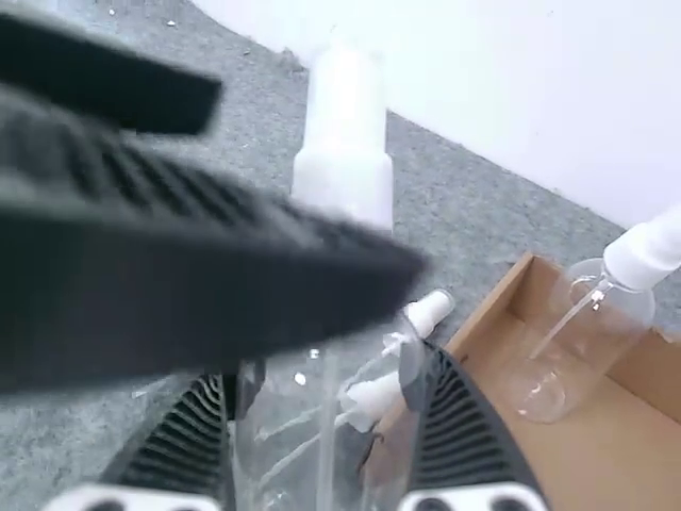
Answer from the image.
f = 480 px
The range from the camera to the surface at 446,55 is 498 mm.
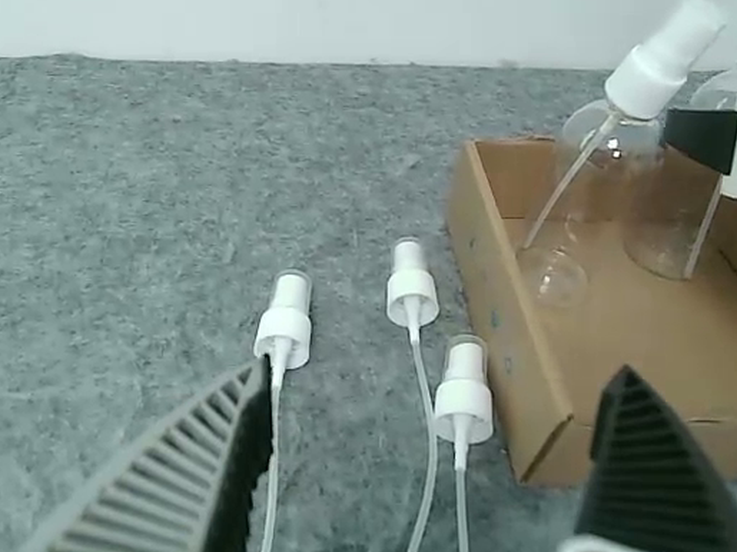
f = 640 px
The range from the camera to the surface at 206,424 is 104 mm.
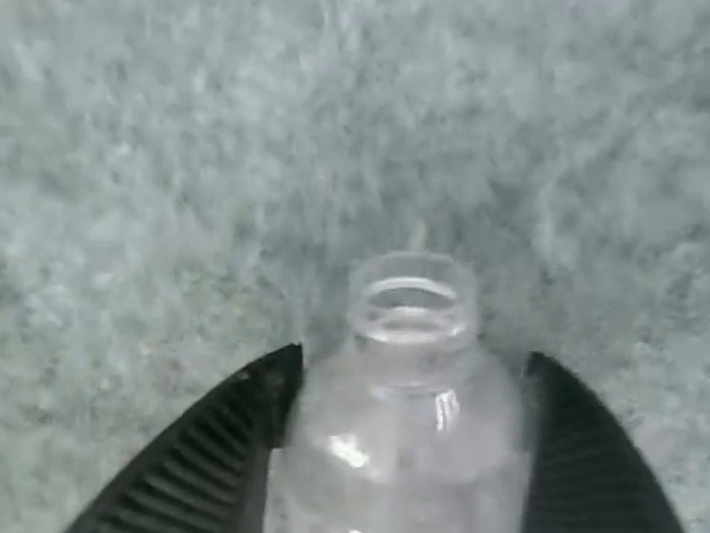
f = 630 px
The range from the camera to the surface at 585,364 is 126 mm.
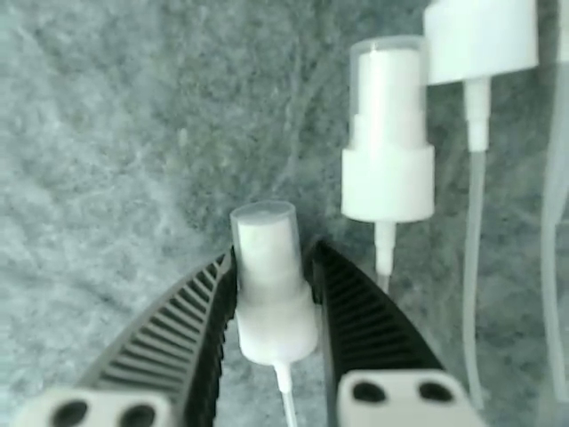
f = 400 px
The range from the camera to the surface at 126,288 is 124 mm.
